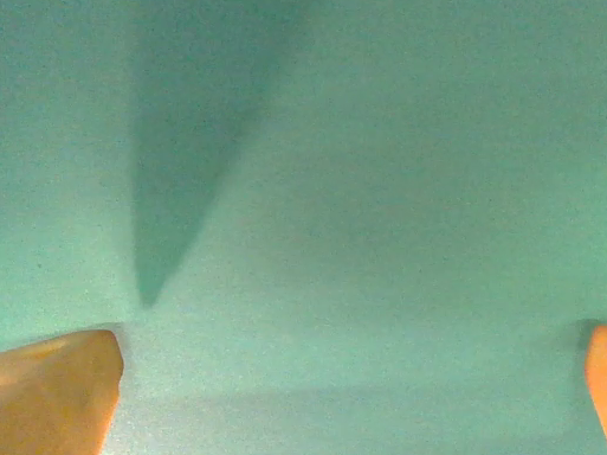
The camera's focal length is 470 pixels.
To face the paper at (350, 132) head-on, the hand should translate 0.0 in left and 1.8 in up.
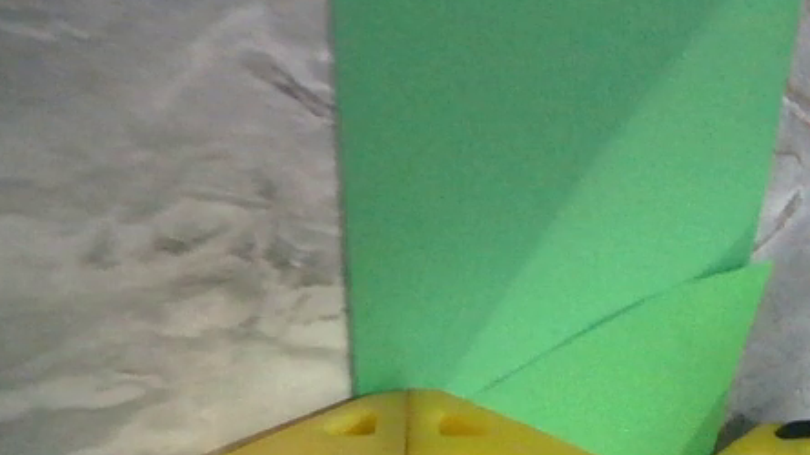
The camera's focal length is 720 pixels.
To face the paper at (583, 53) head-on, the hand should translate 1.0 in right and 1.7 in up.
